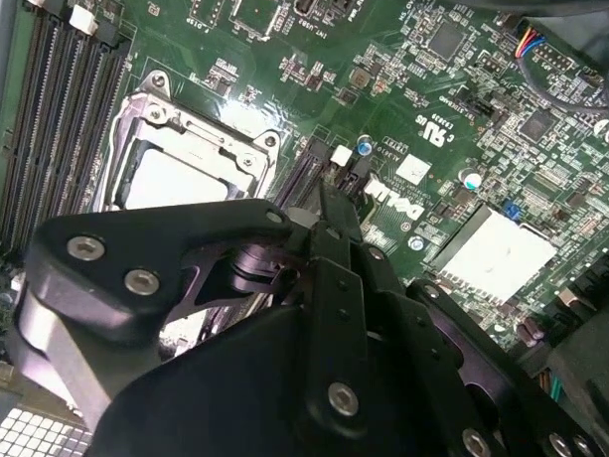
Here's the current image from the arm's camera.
depth of pixel (x=20, y=252)
Measure in inches. -> About 8.6 inches from the camera.
Which one's further back, pixel (x=524, y=132) or pixel (x=532, y=404)? -> Pixel (x=524, y=132) is the farther one.
From the viewpoint of this shot, is pixel (x=41, y=421) under 20 inches away? (Y/N) -> Y.
Taking depth into account, what's the distance between pixel (x=34, y=179) and pixel (x=603, y=268)? Measure in inches. -> Estimated: 11.9 inches.
How far off is pixel (x=34, y=179) from whoever took this picture? Measure in inches. -> Looks like 7.8 inches.
